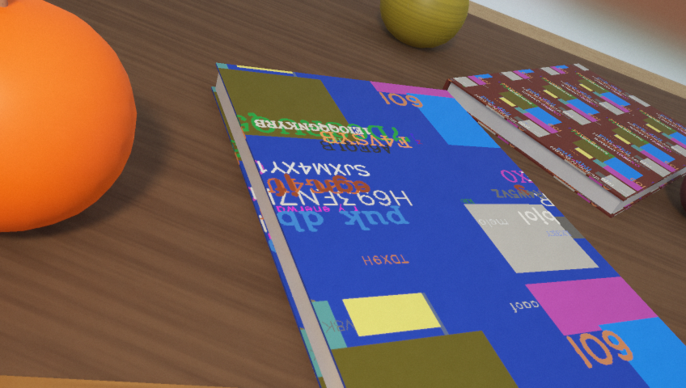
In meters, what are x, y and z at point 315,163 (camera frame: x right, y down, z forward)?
(-0.011, -0.012, 0.220)

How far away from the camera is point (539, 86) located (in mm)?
388

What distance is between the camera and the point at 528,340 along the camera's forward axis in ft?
0.581

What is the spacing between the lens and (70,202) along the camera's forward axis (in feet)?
0.501

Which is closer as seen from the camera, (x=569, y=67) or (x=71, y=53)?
(x=71, y=53)

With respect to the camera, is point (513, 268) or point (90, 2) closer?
point (513, 268)

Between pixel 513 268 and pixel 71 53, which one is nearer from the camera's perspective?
pixel 71 53

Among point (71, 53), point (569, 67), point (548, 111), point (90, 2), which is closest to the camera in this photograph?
point (71, 53)

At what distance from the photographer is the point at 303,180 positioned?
0.685 ft

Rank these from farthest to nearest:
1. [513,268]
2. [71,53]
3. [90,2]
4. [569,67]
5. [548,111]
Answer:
1. [569,67]
2. [548,111]
3. [90,2]
4. [513,268]
5. [71,53]

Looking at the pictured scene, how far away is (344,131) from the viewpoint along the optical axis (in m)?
0.248

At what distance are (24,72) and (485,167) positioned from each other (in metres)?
0.192

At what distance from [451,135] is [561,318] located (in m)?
0.115

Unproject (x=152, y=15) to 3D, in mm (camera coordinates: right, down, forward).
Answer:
(-108, -101, 318)

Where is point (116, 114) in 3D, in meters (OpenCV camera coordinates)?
(-0.062, -0.022, 0.154)

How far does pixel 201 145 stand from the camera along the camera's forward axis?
232 millimetres

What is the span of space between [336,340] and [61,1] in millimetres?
250

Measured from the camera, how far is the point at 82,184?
151 millimetres

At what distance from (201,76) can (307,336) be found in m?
0.162

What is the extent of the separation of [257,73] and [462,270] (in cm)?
13.7

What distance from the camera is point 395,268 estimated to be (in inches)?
7.28

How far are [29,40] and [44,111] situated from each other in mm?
18

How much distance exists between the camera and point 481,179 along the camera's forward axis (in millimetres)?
252
